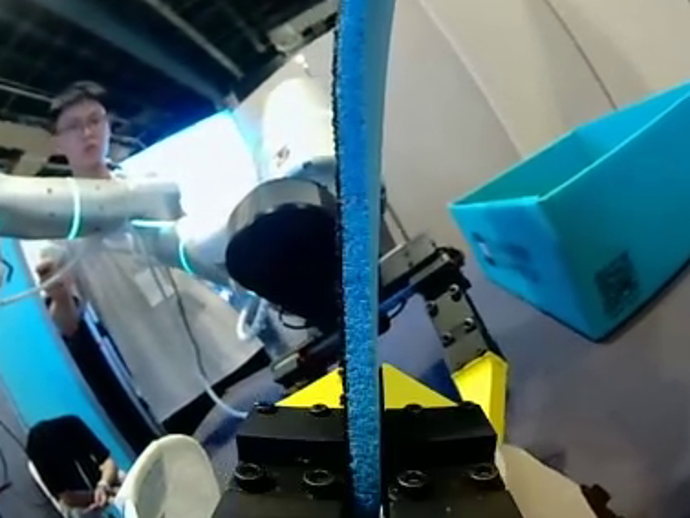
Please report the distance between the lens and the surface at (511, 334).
I'd estimate 0.41 m.
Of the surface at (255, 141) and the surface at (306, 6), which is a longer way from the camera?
The surface at (306, 6).
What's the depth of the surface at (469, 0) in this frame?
Maybe 1.54 m.
